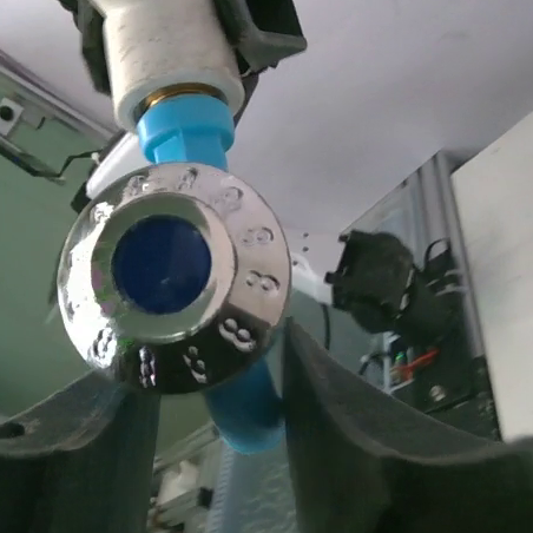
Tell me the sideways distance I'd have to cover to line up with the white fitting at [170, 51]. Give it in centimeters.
left: 1.3 centimeters
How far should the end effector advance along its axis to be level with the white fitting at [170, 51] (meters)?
0.045 meters
